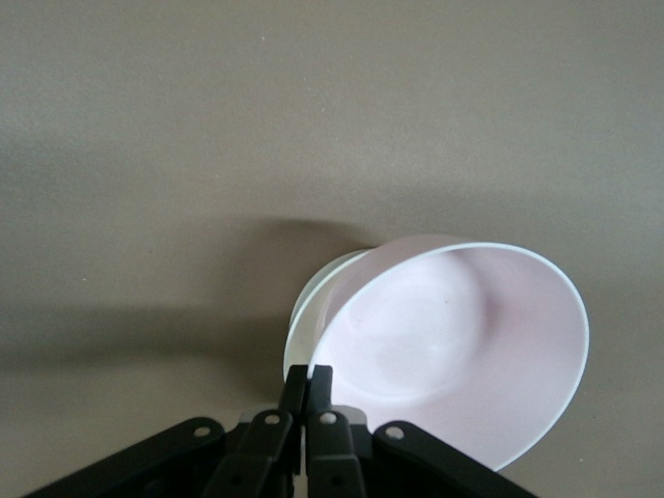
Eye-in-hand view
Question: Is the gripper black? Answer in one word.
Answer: Yes

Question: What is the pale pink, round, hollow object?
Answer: A bowl or cup

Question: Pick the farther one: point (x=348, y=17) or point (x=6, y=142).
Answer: Point (x=348, y=17)

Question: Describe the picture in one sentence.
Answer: A black gripper is at the rim of a pale pinkish bowl or cup, which overlaps another whitish one on a plain grey-brown surface.

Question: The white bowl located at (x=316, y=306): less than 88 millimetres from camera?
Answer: No

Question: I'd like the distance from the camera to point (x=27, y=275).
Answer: About 189 millimetres

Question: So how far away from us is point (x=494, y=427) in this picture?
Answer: About 188 millimetres

